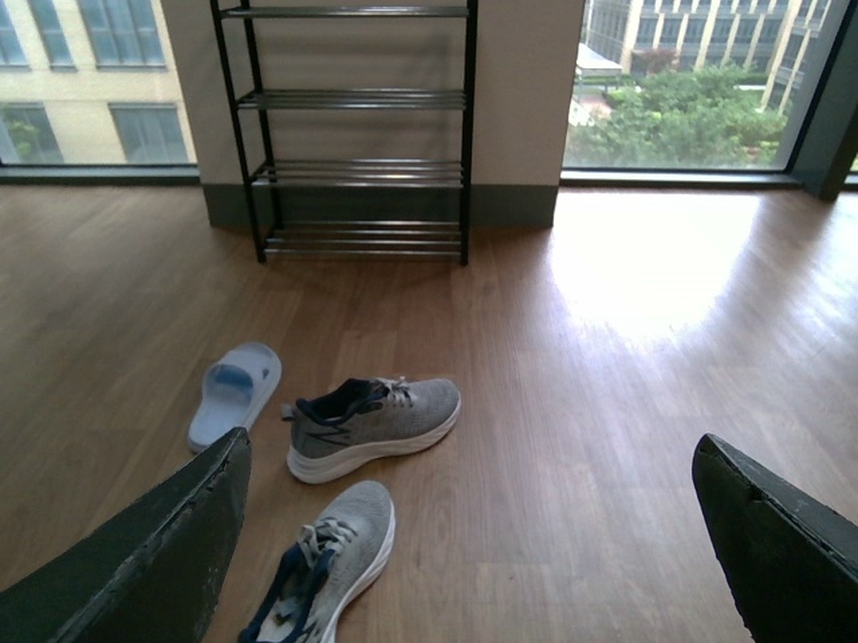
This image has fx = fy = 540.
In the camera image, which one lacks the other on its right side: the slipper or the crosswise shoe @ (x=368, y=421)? the crosswise shoe
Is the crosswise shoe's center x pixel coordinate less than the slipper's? no
